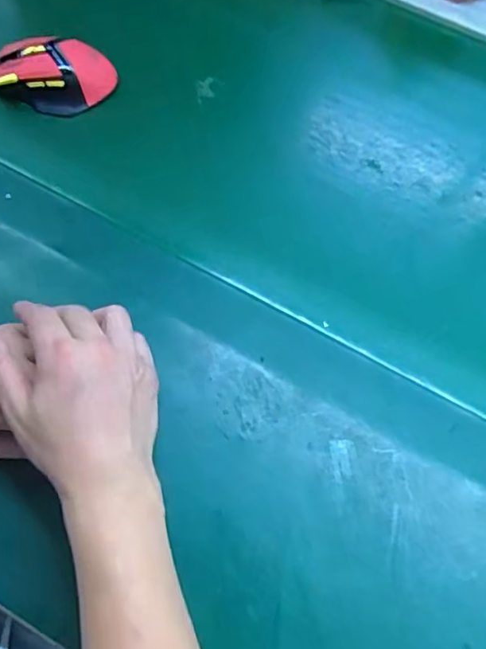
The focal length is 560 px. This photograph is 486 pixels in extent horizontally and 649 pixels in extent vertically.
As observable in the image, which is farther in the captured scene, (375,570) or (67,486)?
(375,570)

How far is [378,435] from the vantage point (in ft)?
1.47

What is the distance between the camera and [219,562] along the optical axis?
408mm

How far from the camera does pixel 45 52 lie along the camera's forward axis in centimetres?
52.9

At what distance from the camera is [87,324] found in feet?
1.22

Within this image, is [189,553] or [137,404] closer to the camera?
[137,404]

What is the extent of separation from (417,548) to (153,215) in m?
0.41

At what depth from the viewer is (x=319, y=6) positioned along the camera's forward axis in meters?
0.67

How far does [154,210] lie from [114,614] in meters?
0.41

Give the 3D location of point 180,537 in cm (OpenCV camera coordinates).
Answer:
(-4.7, 15.8, 41.2)

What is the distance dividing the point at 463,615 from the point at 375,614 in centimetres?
6.4

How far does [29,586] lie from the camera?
1.274 ft

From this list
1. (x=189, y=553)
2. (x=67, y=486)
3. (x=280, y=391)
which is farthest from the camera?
(x=280, y=391)

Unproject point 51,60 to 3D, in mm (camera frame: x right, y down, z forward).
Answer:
(-183, -251, 524)

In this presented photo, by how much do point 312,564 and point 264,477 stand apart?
7.0 cm

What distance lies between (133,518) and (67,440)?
6.2 cm

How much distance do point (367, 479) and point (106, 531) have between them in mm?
209

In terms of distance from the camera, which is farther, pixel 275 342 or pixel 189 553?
pixel 275 342

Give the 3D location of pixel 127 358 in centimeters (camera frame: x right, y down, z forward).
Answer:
(-7.6, 2.3, 36.4)

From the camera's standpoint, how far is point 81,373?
0.34 metres

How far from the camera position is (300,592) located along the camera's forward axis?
1.336ft

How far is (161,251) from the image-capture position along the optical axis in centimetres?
63.6

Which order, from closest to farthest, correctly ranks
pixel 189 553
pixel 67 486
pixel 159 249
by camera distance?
pixel 67 486
pixel 189 553
pixel 159 249
